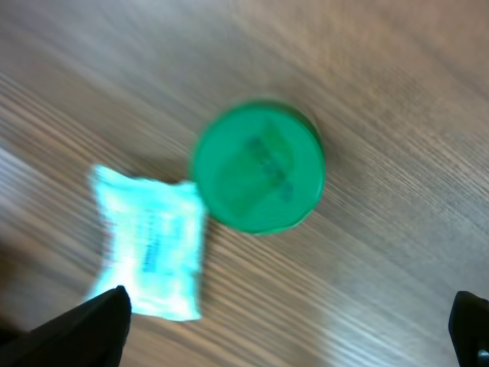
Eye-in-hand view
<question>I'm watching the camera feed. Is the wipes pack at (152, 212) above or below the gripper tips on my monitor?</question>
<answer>Above.</answer>
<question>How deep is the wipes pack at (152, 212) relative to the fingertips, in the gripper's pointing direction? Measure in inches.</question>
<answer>4.9 inches.</answer>
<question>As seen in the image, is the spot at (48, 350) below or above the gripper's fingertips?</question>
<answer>Below.</answer>
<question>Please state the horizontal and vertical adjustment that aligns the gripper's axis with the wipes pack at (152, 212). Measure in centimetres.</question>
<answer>9.4 centimetres left / 4.1 centimetres down.</answer>
